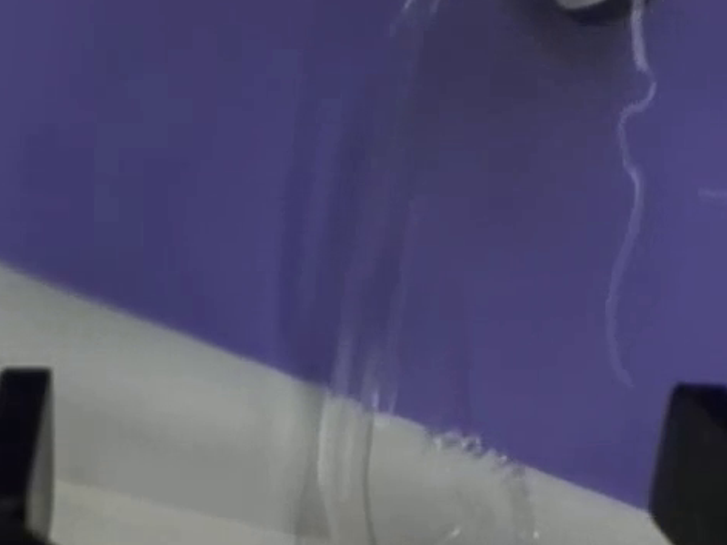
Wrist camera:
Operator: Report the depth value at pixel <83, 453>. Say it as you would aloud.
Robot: two hundred thirty-one millimetres
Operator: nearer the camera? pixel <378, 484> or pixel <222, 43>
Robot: pixel <222, 43>
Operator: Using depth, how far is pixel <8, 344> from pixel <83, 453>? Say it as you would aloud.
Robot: thirty millimetres
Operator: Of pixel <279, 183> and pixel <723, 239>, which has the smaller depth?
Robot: pixel <279, 183>
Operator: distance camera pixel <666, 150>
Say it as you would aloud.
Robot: two hundred seventy-seven millimetres
